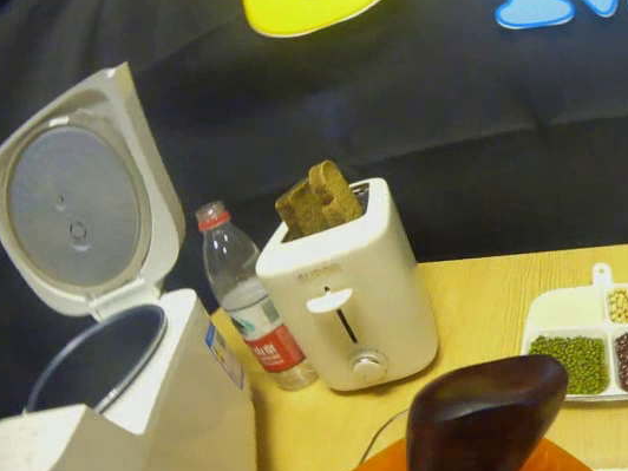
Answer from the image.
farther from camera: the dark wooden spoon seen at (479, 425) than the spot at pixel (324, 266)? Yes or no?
no
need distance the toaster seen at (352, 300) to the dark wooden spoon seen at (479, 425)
Best guess: 0.244 meters.
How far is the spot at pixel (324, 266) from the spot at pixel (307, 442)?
I get 0.182 meters.
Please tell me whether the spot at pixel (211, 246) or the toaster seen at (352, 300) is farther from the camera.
I'd go with the spot at pixel (211, 246).
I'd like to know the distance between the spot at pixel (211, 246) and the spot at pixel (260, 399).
It comes to 0.197 meters.
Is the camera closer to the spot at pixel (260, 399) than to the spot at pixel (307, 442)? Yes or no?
no
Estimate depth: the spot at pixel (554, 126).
About 0.413 meters from the camera.
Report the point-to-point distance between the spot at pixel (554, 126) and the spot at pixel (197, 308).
I get 0.488 meters.
